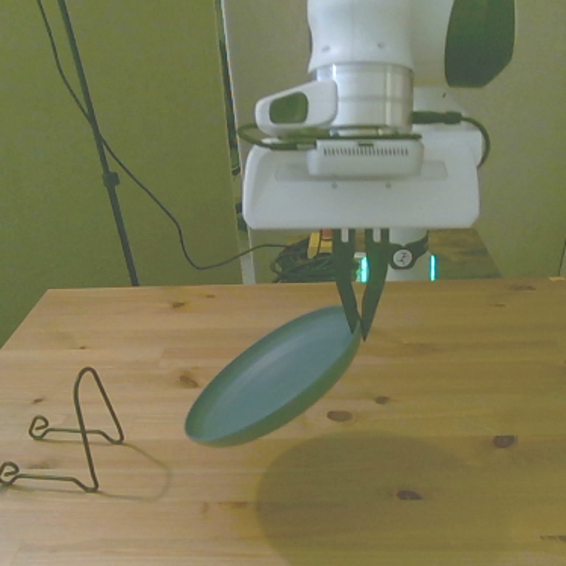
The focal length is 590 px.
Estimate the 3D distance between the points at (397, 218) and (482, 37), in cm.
16.9
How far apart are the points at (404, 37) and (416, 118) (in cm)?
6.3
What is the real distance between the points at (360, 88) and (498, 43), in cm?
14.7
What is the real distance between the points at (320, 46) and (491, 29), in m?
0.15
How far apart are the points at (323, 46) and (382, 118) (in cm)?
7.4
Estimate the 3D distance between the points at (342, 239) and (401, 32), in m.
0.17
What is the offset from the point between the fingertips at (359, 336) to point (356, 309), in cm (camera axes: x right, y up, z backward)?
-0.4, 2.4, 1.7
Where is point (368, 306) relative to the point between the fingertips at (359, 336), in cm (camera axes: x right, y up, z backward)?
0.7, 2.7, 1.8
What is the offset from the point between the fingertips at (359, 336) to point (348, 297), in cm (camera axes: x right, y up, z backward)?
-1.1, 3.5, 1.9
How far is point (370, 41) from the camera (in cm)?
44.2
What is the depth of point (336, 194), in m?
0.49
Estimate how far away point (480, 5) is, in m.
0.49
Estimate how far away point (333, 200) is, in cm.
49.1
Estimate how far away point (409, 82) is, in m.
0.46
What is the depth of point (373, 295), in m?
0.52
